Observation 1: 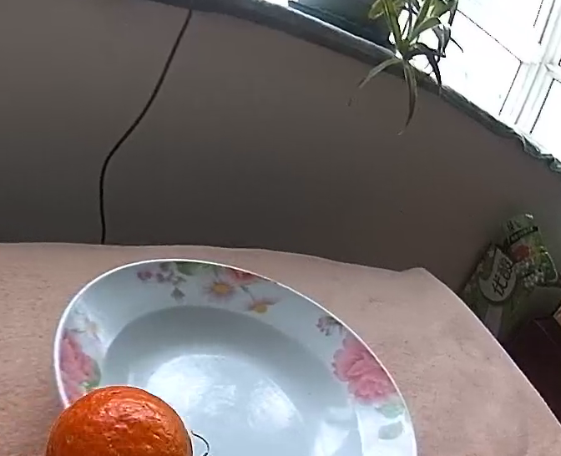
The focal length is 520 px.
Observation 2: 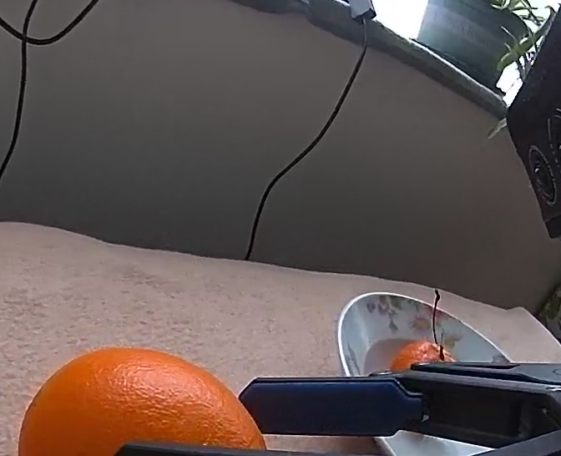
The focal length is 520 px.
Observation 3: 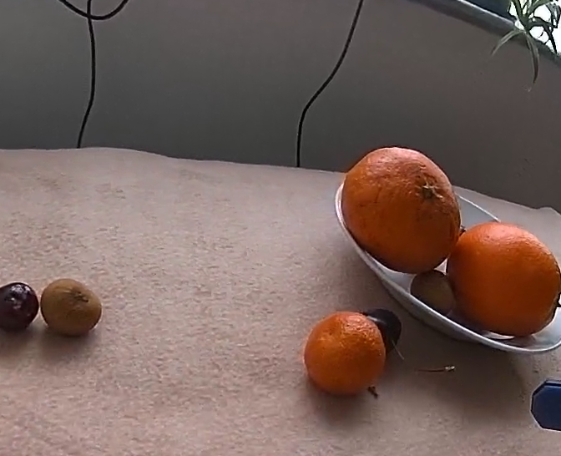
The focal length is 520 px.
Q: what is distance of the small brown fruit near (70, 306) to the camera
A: 20cm
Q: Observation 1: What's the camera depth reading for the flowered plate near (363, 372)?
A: 27cm
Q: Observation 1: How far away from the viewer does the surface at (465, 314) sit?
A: 49cm
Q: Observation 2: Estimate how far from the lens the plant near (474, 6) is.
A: 56cm
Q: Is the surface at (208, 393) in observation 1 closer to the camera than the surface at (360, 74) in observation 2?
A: Yes
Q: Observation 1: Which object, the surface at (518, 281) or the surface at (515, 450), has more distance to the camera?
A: The surface at (518, 281)
